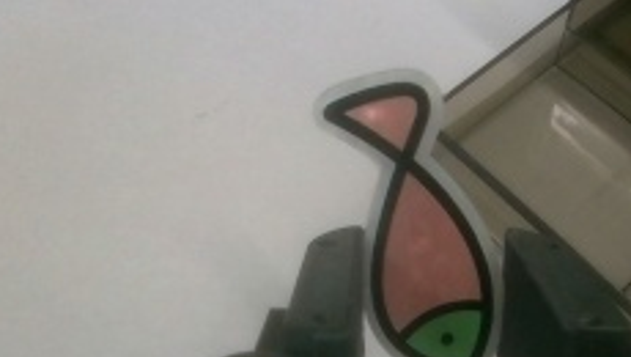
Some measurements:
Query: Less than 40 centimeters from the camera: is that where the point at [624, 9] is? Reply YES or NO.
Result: YES
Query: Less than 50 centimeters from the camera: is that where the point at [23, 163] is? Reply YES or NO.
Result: YES
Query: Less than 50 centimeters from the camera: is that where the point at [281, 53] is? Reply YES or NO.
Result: YES
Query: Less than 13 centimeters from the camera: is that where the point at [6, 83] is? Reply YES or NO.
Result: NO
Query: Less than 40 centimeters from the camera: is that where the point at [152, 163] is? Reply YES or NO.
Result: YES
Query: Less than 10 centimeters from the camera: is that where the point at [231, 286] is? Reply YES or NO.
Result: NO
